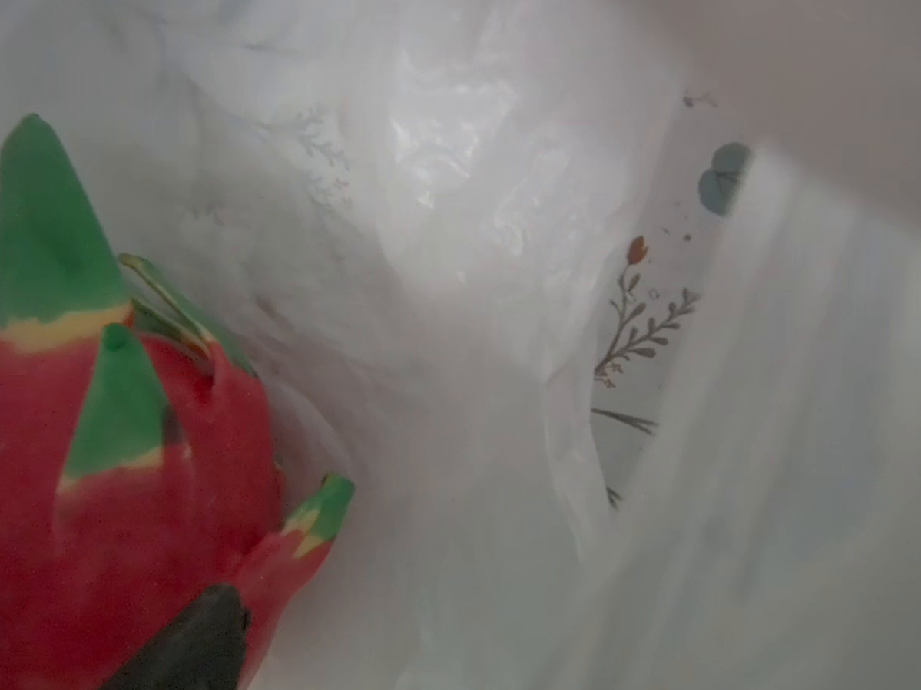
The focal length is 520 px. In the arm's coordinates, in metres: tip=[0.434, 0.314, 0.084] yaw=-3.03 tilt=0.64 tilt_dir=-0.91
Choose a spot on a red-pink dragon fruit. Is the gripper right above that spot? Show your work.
Red-pink dragon fruit: pixel (79, 497)
Spot straight below the gripper: (549, 522)
Offset right in the picture ≈ -0.098 m
Offset up in the picture ≈ 0.014 m
Picture right, in the arm's axes = (cos(yaw), sin(yaw)) = (cos(-3.03), sin(-3.03)) = (-0.994, -0.111)
Picture up, in the arm's axes = (-sin(yaw), cos(yaw)) = (0.111, -0.994)
Move = offset right × picture right + offset up × picture up = -0.098 × (-0.994, -0.111) + 0.014 × (0.111, -0.994) = (0.099, -0.003) m
Target = tip + move = (0.434, 0.314) + (0.099, -0.003) = (0.533, 0.311) m
Length of the move = √(0.099² + (-0.003)²) = 0.099 m
Lined up (within 0.02 m)? 0.099 ≥ 0.02, so no
